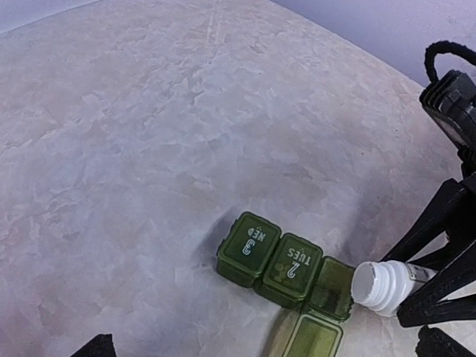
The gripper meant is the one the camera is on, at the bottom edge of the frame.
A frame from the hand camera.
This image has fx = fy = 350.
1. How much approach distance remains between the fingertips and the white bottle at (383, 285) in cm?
7
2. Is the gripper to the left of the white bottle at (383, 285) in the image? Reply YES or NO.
YES
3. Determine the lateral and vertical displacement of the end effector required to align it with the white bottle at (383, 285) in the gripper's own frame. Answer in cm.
right by 6, down by 4
